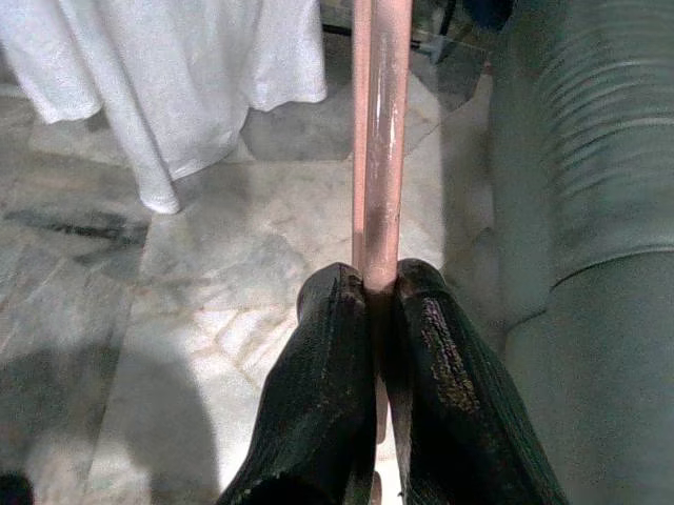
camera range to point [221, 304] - 0.74 meters
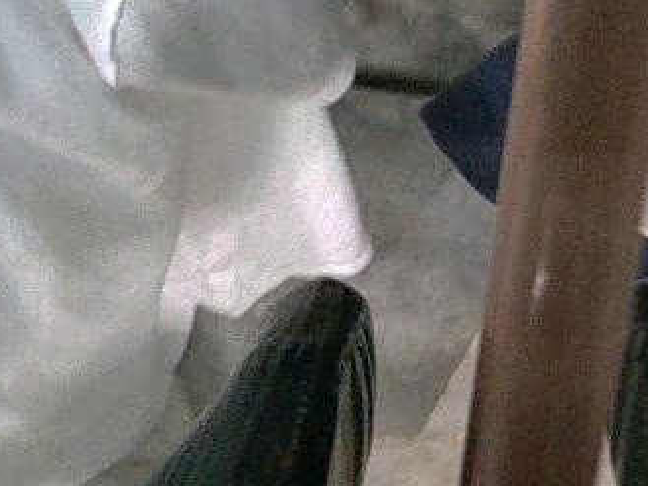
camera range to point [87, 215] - 0.44 meters
